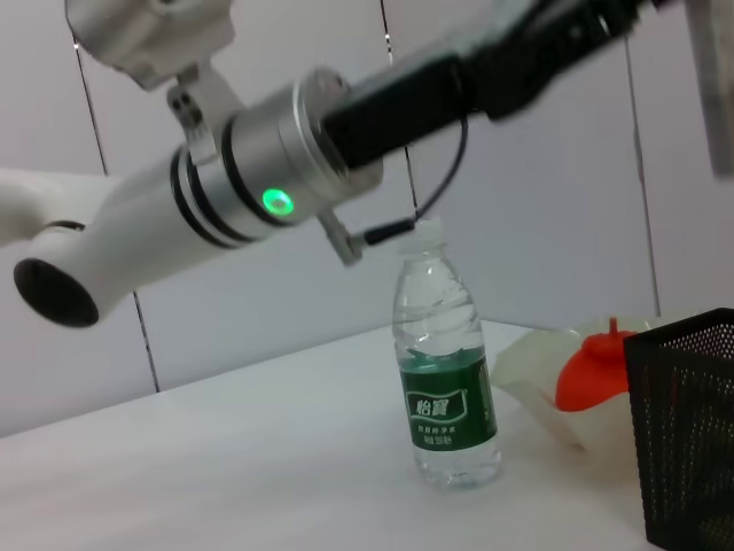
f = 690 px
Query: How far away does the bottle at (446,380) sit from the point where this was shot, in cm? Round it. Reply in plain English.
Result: Looking through the camera, the bottle at (446,380) is about 44 cm away.
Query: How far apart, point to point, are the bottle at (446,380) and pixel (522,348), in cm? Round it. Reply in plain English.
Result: The bottle at (446,380) and pixel (522,348) are 14 cm apart.
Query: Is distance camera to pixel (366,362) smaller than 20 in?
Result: No.
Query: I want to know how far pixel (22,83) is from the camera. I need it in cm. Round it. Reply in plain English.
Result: Relative to the camera, pixel (22,83) sits at a depth of 80 cm.
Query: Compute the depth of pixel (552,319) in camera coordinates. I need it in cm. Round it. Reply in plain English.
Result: The camera is separated from pixel (552,319) by 81 cm.
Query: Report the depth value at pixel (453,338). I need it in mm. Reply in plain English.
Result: Seen from the camera, pixel (453,338) lies at a depth of 443 mm.
